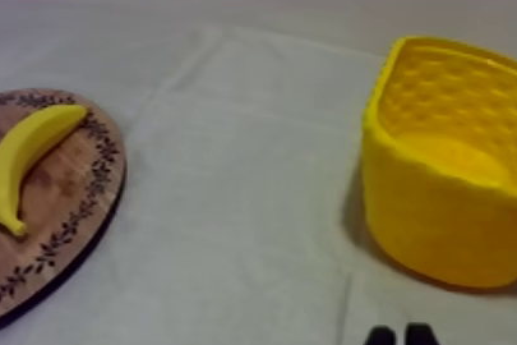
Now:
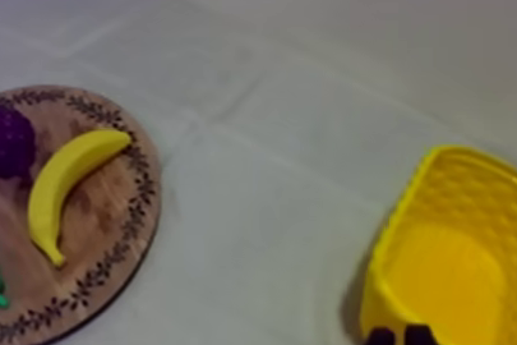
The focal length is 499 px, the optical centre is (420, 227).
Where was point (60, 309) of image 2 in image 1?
[24, 276]
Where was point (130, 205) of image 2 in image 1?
[93, 167]
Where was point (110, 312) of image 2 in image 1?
[82, 270]
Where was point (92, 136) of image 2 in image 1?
[43, 112]
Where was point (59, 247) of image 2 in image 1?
[19, 218]
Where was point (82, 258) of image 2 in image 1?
[45, 225]
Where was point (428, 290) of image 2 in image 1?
hidden
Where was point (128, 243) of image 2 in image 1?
[94, 199]
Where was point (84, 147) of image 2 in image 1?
[36, 123]
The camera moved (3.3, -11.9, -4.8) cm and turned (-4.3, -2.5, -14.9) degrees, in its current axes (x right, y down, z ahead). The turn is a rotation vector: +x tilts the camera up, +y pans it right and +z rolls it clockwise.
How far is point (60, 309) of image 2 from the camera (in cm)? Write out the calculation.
Match in image 1: (24, 276)
Lens distortion: too large to triangulate
Depth by eye ≈ 31.3 cm
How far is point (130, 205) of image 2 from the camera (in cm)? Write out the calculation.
Match in image 1: (93, 167)
Lens distortion: too large to triangulate
Depth by eye ≈ 39.1 cm
